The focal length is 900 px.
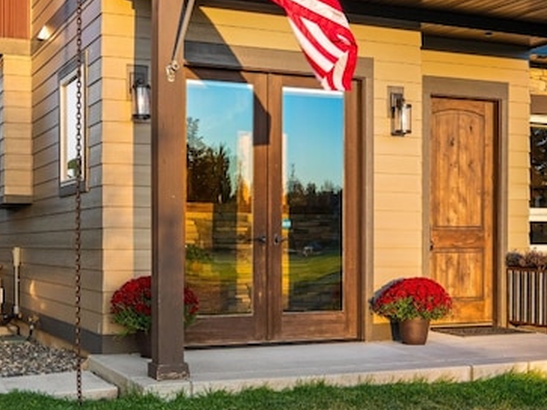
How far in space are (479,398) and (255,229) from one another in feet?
8.69

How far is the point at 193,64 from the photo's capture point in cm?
752

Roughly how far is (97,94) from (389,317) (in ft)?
10.3

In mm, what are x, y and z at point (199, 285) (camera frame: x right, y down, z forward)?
(-616, 675, 7536)

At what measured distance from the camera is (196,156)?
7626mm

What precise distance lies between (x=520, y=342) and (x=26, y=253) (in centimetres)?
574

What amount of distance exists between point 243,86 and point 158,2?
182 centimetres

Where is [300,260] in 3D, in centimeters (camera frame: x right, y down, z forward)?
(24, 48, 789)

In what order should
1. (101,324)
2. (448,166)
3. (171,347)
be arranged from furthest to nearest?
(448,166), (101,324), (171,347)

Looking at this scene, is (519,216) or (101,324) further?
(519,216)

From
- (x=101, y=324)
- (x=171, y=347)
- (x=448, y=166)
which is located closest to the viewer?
(x=171, y=347)

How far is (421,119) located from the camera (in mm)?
8445

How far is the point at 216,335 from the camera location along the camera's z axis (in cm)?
757

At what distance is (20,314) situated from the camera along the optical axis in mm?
10591

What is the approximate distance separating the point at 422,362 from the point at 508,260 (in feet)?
8.64

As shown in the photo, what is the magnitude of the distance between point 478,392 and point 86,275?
3542 millimetres

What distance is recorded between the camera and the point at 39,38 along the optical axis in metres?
9.56

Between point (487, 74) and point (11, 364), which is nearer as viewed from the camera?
point (11, 364)

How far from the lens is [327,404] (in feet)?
18.3

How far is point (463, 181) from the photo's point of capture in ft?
29.5

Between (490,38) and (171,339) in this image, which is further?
(490,38)

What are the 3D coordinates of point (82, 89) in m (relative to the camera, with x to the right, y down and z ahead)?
(-1.65, -0.99, 7.88)

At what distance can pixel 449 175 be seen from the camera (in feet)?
29.3
